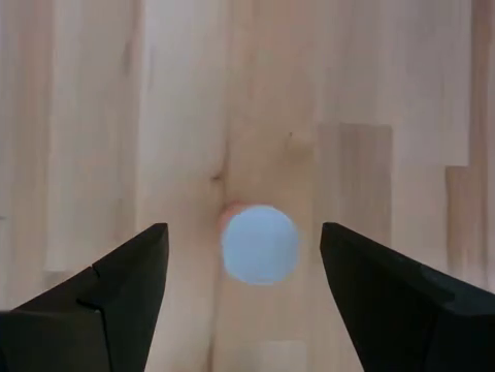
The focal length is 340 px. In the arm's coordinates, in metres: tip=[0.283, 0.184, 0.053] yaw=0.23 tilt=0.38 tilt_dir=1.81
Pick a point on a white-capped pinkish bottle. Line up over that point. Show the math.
White-capped pinkish bottle: at (257, 245)
Spot straight below the gripper: (254, 241)
Error right in the picture ≈ 0.001 m
Error up in the picture ≈ -0.001 m
Picture right, in the arm's axes = (cos(yaw), sin(yaw)) = (cos(0.23), sin(0.23)) = (0.974, 0.228)
Picture up, in the arm's axes = (-sin(yaw), cos(yaw)) = (-0.228, 0.974)
Move = error right × picture right + error up × picture up = 0.001 × (0.974, 0.228) + (-0.001) × (-0.228, 0.974) = (0.001, -0.001) m
Target = tip + move = (0.283, 0.184) + (0.001, -0.001) = (0.284, 0.183) m
Distance to move = √(0.001² + (-0.001)²) = 0.001 m
Already lined up (within 0.02 m)? 0.001 < 0.02, so yes
